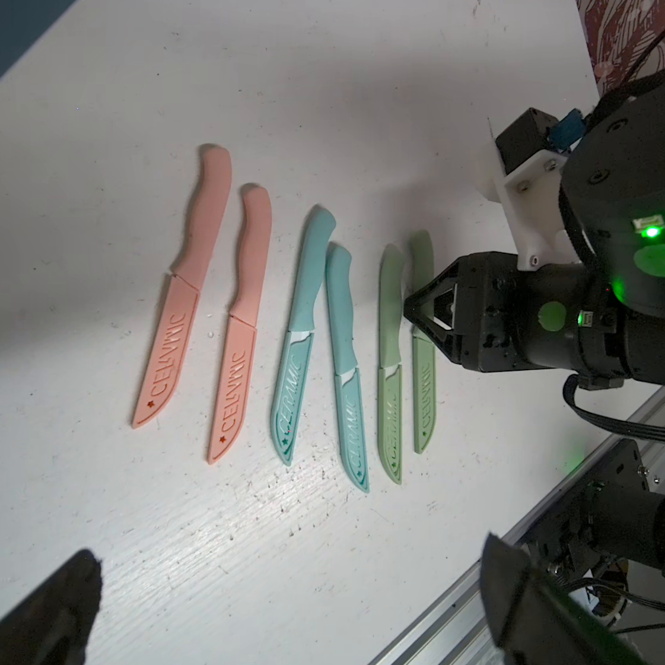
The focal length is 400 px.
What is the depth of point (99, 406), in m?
0.227
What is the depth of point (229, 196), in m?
0.270
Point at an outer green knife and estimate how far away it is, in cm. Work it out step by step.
Location: (392, 257)
Opposite edges: (389, 475), (391, 245)
Size in the image = √((391 − 389)² + (475 − 245)²) = 230 px
Real size ≈ 17.3 cm
Distance from the camera = focal length × real size ÷ size in the image = 400 × 17.3 ÷ 230 = 30.1 cm
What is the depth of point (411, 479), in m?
0.324
